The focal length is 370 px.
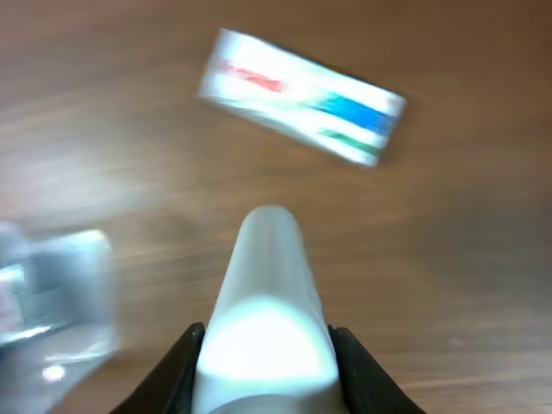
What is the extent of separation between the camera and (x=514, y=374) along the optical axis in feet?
0.855

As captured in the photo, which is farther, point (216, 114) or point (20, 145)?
point (20, 145)

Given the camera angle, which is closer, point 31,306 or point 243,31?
point 243,31

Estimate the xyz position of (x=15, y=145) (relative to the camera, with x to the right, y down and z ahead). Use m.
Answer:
(-0.227, -0.054, 0.323)

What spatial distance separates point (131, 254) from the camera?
307 millimetres

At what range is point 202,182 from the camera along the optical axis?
0.296m

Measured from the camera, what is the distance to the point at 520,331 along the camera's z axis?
0.259 meters

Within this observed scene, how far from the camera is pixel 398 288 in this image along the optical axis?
0.273 metres

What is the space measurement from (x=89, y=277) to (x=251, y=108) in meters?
0.196

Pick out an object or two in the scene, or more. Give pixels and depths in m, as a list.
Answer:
- container [52,293]: 0.319 m
- white tube [265,305]: 0.072 m
- carton [303,96]: 0.252 m

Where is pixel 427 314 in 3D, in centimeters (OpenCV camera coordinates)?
(11.0, 7.8, 27.0)

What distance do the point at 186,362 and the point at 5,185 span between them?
340mm

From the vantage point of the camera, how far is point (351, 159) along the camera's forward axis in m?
0.277

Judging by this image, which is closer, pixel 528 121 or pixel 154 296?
pixel 528 121

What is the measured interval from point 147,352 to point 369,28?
0.308 metres

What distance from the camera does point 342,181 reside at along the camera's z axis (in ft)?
0.914

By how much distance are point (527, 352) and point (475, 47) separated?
0.219 meters

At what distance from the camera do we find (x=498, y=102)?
26.0cm
